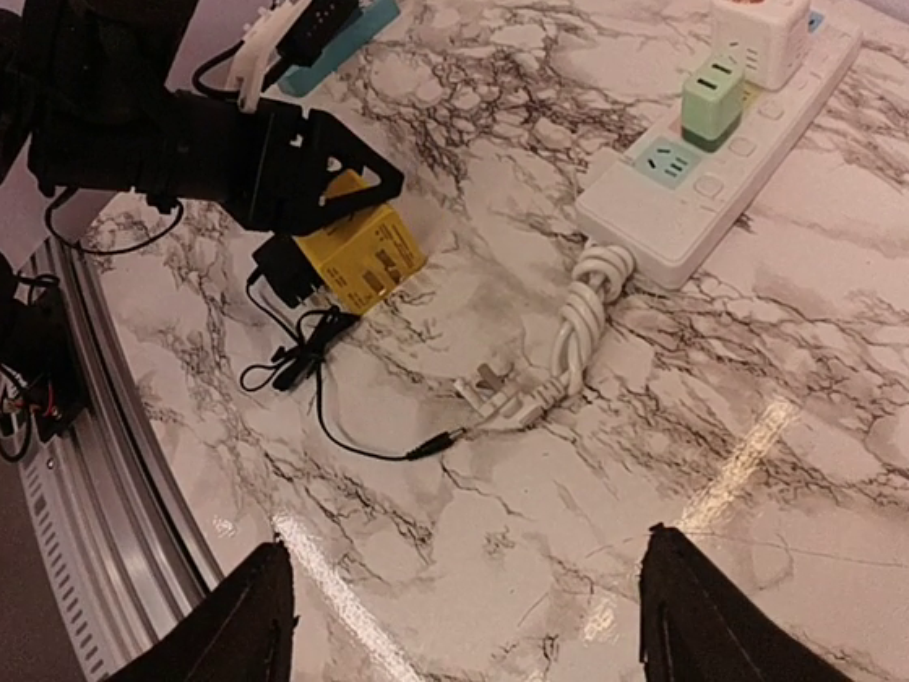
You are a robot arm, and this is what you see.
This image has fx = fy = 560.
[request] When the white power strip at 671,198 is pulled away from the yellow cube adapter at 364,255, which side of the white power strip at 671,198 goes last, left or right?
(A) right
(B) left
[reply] B
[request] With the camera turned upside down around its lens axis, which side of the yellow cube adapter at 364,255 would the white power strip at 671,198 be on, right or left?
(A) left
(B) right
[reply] A
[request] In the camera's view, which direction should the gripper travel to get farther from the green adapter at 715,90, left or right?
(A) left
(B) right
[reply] A
